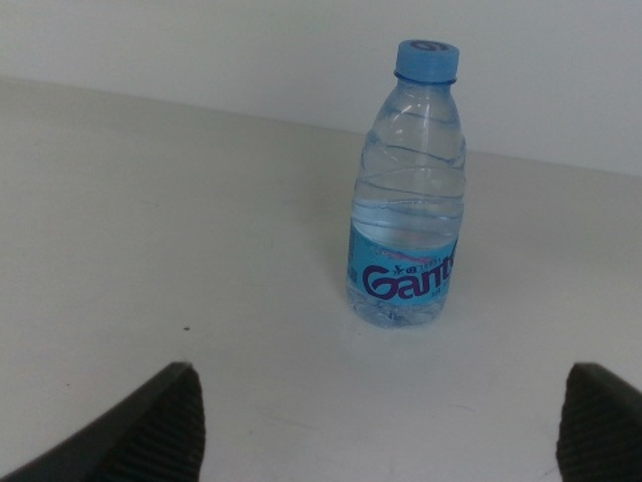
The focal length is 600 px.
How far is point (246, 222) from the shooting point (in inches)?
18.38

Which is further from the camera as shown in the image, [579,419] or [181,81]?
[181,81]

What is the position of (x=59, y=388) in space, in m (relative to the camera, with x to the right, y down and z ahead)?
(-0.131, 0.074, 0.311)

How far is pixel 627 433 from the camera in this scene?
90mm

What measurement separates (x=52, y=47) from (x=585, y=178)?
0.585 meters

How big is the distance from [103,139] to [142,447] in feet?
1.786

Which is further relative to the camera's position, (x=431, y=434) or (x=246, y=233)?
(x=246, y=233)

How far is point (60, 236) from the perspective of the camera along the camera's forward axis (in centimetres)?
43.5

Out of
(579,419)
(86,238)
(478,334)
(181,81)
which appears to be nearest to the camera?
(579,419)

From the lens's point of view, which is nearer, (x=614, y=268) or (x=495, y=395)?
(x=495, y=395)

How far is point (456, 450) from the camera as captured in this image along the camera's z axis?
11.32 inches

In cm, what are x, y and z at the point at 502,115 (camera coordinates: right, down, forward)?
(18.1, -12.5, 59.9)

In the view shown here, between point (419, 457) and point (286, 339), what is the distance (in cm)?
10.5

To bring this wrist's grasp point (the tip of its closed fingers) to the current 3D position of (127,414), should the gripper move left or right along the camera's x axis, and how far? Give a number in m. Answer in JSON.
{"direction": "left", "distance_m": 0.042}

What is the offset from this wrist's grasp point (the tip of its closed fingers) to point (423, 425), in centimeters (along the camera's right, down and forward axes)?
(3.9, 5.9, 18.2)

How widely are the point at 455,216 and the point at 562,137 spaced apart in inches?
12.65

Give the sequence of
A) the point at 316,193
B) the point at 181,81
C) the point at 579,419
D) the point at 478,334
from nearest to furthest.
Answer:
the point at 579,419 < the point at 478,334 < the point at 316,193 < the point at 181,81

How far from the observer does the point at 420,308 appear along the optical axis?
351mm

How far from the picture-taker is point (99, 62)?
0.681 m

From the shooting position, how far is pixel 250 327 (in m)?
0.360

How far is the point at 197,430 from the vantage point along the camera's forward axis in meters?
0.114

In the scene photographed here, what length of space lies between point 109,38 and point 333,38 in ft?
0.816

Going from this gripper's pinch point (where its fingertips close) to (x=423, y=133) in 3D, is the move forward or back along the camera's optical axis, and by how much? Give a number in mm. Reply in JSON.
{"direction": "forward", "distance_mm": 185}

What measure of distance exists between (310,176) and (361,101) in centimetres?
12.8

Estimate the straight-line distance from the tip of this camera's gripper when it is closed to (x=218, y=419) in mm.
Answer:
197

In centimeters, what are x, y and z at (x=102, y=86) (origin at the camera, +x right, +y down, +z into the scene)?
(-24.6, -17.4, 69.7)

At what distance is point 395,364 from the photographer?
13.31 inches
